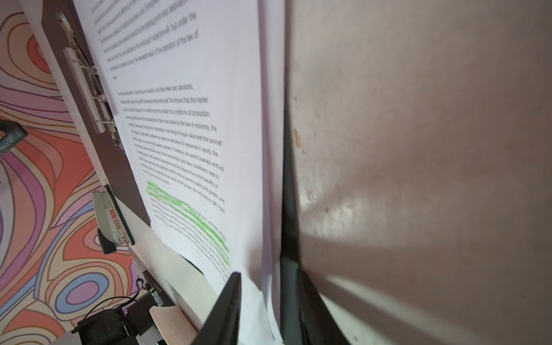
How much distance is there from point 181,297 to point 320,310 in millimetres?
343

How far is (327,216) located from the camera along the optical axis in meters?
0.075

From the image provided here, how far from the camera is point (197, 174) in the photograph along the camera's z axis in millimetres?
122

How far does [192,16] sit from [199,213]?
109 mm

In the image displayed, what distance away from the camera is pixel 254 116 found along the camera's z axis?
0.076m

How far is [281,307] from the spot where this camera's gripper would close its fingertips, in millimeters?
35

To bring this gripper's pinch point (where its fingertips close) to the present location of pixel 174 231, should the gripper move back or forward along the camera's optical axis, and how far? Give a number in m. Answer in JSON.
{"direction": "forward", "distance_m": 0.108}

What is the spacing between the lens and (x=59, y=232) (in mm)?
552

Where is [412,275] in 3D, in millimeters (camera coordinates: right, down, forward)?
(47, 31, 61)

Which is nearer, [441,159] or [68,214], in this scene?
[441,159]

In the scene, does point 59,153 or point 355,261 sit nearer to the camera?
point 355,261

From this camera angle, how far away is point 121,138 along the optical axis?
218 mm

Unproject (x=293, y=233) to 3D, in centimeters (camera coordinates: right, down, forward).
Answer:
(1.3, 2.7, 9.1)

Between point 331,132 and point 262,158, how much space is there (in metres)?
0.030

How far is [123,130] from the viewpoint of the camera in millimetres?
201

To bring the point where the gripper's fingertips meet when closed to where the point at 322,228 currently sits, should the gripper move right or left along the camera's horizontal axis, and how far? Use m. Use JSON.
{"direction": "right", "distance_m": 0.024}

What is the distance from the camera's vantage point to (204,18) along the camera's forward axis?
0.075m

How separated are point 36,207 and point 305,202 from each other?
30.43 inches

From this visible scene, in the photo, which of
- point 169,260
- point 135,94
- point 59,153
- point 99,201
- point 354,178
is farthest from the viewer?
point 59,153

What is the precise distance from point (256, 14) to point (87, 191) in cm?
76.0

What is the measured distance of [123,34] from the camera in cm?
12.6

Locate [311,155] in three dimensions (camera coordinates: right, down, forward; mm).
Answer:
(16, -6, 70)

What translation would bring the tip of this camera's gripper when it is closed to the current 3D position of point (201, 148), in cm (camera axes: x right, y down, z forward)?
(-3.5, -6.3, 1.3)

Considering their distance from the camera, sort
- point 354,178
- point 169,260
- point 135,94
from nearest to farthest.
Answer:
point 354,178 → point 135,94 → point 169,260

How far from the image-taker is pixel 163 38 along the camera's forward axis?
0.315 feet

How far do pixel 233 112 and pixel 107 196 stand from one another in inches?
21.24
